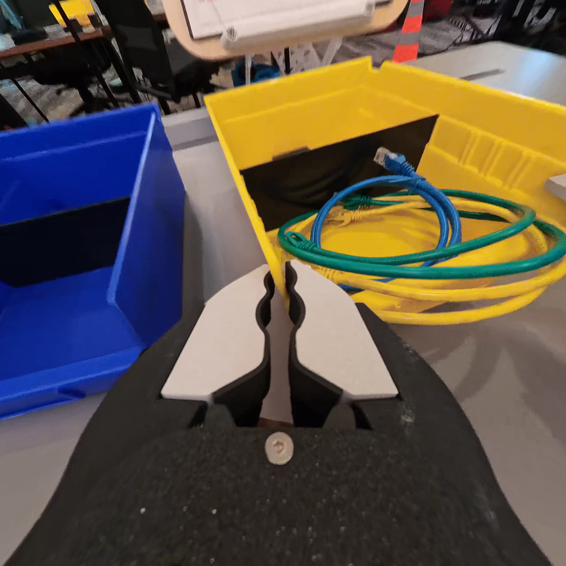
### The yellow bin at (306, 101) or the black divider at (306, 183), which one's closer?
Should be the black divider.

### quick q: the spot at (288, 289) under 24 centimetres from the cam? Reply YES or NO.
YES

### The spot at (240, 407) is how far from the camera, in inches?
Somewhere near 2.8 inches.

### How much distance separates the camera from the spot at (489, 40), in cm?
Somewhere near 241.6 centimetres.

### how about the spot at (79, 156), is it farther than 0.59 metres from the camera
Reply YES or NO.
NO

